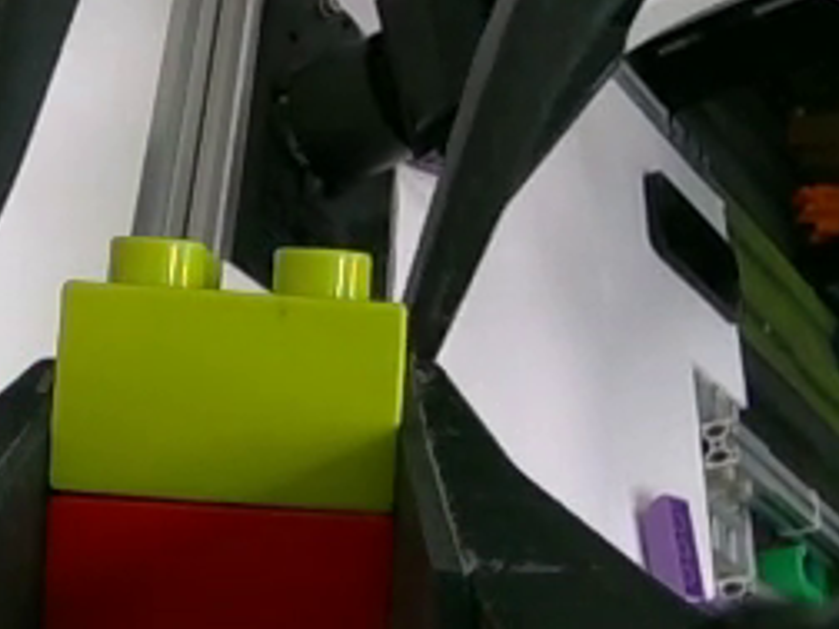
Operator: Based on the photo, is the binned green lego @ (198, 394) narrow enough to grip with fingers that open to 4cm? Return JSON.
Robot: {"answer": true}
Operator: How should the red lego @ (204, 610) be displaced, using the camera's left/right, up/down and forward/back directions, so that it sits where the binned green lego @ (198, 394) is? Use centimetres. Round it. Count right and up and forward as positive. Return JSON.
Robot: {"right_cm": 0, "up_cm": 2, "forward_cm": 0}
